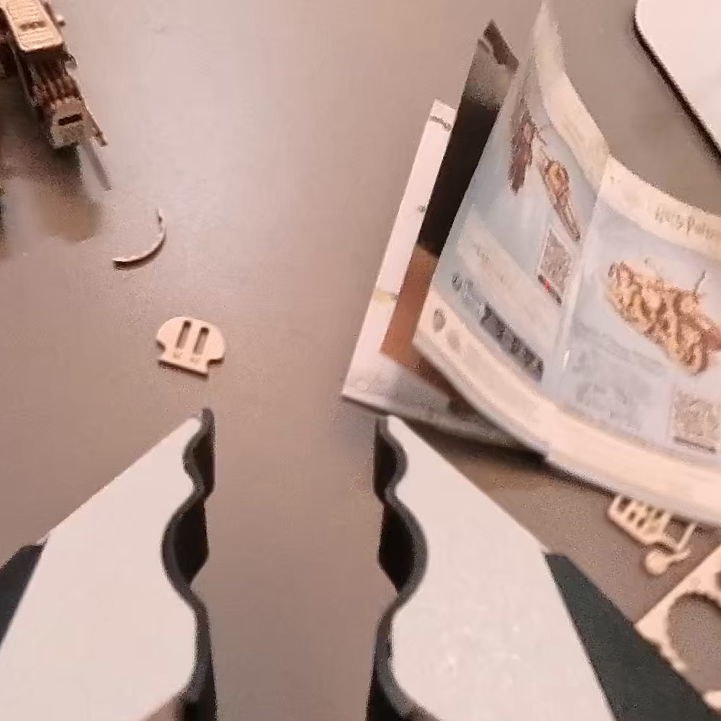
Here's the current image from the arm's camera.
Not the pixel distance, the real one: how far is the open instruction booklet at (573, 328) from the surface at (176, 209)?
roughly 18.2 centimetres
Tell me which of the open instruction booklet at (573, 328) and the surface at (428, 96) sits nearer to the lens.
the open instruction booklet at (573, 328)
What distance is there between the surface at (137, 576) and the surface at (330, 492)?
roughly 16.2 centimetres
